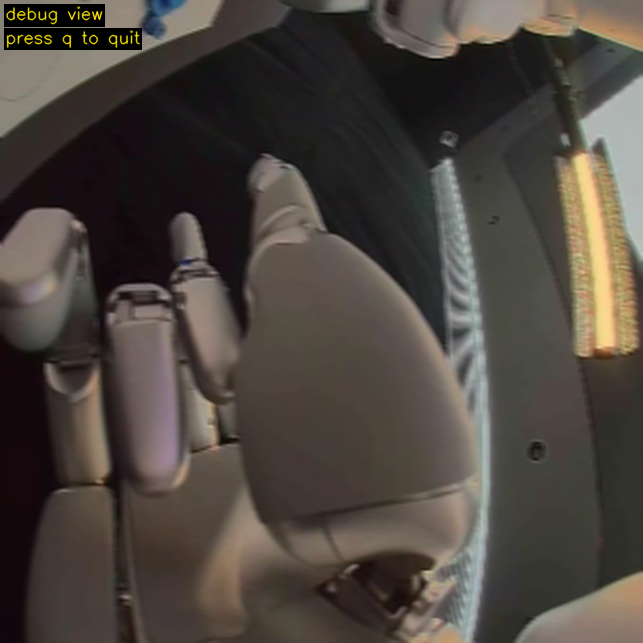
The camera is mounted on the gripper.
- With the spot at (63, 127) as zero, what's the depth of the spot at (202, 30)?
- The gap is 127 millimetres.
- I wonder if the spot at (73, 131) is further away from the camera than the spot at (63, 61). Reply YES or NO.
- YES
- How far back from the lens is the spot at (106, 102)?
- Close to 223 millimetres.
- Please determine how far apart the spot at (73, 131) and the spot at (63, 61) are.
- It comes to 108 millimetres.
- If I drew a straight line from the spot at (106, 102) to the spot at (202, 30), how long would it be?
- 187 millimetres
